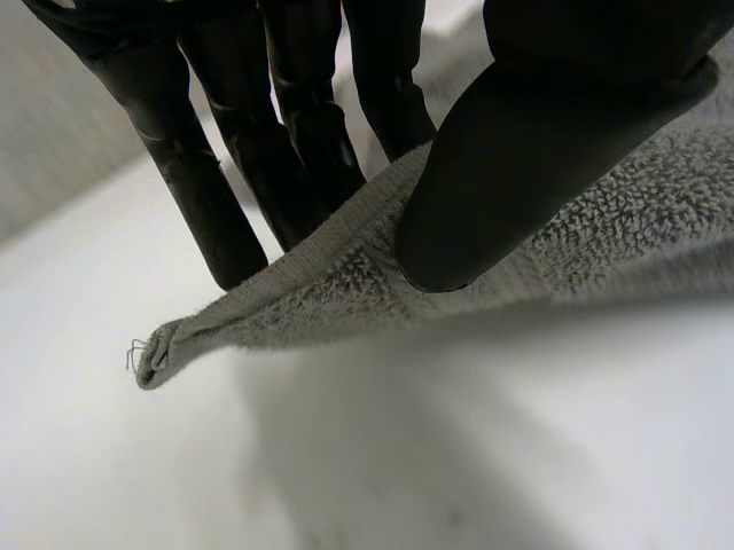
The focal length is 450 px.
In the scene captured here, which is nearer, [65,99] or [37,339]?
[37,339]

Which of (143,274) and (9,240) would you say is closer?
(143,274)

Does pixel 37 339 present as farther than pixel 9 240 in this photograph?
No

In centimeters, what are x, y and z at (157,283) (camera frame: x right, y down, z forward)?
(-16.1, 0.4, 34.4)

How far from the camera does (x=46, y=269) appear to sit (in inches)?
17.61

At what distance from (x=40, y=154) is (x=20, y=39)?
12.2cm

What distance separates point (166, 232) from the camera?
0.400 meters

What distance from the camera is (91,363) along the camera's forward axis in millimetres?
303

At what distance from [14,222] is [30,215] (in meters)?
0.019

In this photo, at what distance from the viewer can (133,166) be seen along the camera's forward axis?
0.574m

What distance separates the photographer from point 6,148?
51.6 cm

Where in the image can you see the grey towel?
(595, 251)

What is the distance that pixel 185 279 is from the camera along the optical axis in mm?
332

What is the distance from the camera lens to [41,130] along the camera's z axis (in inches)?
20.65

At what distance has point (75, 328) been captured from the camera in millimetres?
345

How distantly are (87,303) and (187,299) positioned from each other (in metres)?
0.118

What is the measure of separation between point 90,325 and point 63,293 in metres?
0.083

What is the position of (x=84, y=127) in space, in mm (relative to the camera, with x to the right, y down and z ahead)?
(-346, -184, 543)
